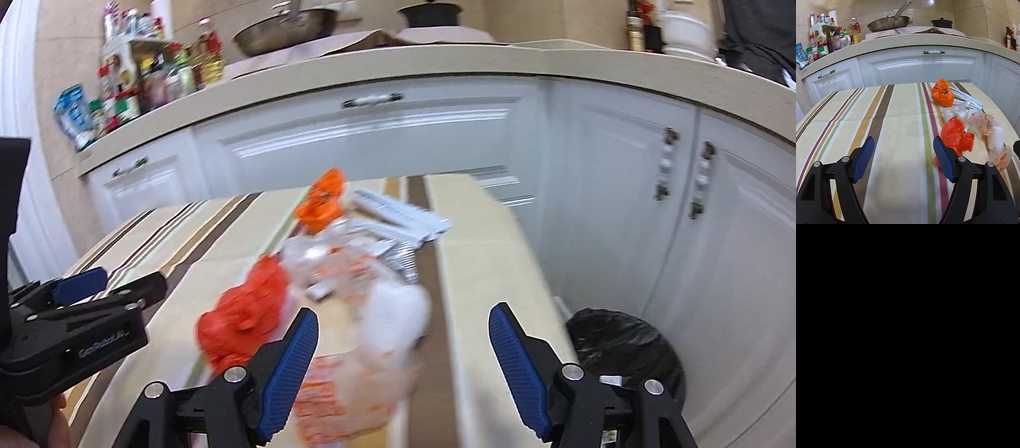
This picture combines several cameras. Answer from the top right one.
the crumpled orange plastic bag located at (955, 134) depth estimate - 6.2 inches
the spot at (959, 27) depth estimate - 30.1 inches
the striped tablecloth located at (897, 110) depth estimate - 11.7 inches
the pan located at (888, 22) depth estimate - 19.3 inches
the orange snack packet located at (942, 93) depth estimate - 11.3 inches
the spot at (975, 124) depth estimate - 7.5 inches
